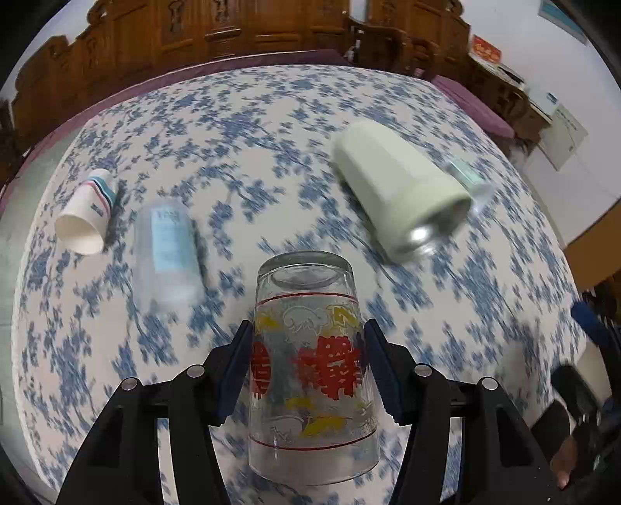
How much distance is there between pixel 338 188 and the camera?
25.0cm

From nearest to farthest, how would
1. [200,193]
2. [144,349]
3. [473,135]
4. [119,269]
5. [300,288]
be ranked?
[300,288]
[144,349]
[119,269]
[200,193]
[473,135]

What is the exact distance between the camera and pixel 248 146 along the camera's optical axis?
0.272m

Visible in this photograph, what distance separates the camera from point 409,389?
0.067 m

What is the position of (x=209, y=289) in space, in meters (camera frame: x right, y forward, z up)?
(-0.087, 0.191, -0.021)

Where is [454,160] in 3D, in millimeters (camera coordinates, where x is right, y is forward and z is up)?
(180, 238, 129)

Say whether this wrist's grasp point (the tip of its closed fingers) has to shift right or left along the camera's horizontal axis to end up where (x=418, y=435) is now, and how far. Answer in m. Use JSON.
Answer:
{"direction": "right", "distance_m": 0.028}

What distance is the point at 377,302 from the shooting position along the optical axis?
0.653 ft

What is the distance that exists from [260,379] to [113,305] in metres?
0.189

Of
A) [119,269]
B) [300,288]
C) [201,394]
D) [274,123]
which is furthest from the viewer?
[274,123]

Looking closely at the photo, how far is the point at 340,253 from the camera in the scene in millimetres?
216

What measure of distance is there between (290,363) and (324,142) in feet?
0.929

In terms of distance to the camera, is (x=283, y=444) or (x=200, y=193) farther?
(x=200, y=193)

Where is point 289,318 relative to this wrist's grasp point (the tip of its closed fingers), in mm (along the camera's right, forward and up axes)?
(-8, -35, 13)

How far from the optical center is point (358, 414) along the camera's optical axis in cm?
8.1

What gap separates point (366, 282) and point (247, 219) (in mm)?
127

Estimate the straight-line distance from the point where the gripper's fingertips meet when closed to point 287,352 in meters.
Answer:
0.043

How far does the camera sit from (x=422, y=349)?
0.183 meters

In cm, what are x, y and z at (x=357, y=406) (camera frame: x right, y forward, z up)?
(1.9, 8.3, -5.7)

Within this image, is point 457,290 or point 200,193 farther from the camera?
point 200,193

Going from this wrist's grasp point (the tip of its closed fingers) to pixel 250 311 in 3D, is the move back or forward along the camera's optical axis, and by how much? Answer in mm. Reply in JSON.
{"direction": "forward", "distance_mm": 55}

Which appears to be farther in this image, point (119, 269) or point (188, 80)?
point (188, 80)

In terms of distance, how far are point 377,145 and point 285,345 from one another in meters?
0.180

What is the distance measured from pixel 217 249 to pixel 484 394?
216mm

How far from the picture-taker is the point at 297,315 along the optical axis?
3.78 inches

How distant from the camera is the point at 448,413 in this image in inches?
1.99

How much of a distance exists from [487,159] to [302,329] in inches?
19.09
